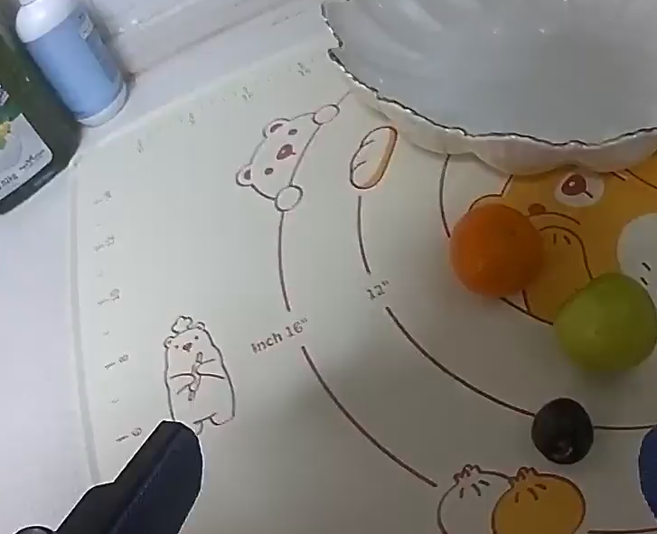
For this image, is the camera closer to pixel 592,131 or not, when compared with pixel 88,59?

yes

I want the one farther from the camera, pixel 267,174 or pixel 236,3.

pixel 236,3

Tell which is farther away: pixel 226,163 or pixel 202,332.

pixel 226,163

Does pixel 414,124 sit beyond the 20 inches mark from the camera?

no

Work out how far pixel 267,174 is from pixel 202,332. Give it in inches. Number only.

4.7

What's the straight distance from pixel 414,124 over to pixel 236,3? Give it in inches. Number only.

12.1

